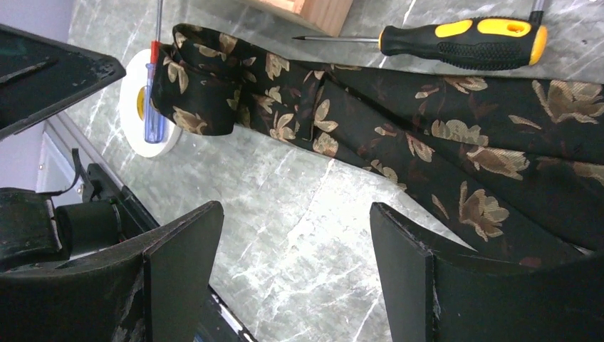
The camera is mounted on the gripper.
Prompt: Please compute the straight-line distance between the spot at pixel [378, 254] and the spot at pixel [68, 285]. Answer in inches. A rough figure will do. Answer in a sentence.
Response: A straight line from the spot at pixel [378, 254] to the spot at pixel [68, 285] would be 4 inches long.

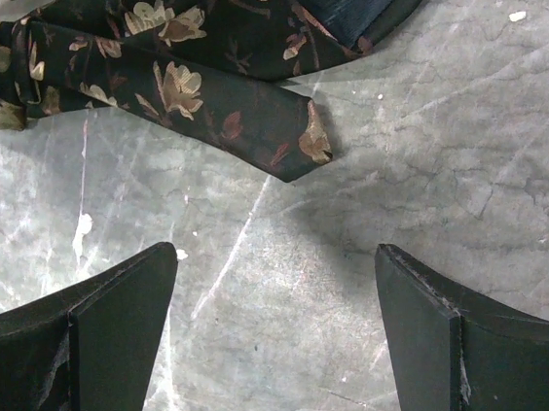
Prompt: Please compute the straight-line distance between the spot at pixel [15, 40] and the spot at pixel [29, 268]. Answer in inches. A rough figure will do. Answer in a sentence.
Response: A straight line from the spot at pixel [15, 40] to the spot at pixel [29, 268] would be 6 inches long.

